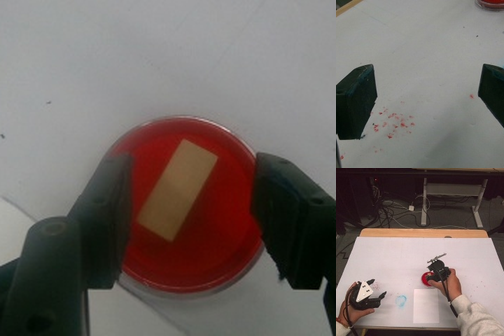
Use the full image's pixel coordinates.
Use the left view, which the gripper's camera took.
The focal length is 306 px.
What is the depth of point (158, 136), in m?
0.141
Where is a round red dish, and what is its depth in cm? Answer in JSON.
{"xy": [220, 223], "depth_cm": 13.0}
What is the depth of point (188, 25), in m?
0.172
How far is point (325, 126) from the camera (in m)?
0.156
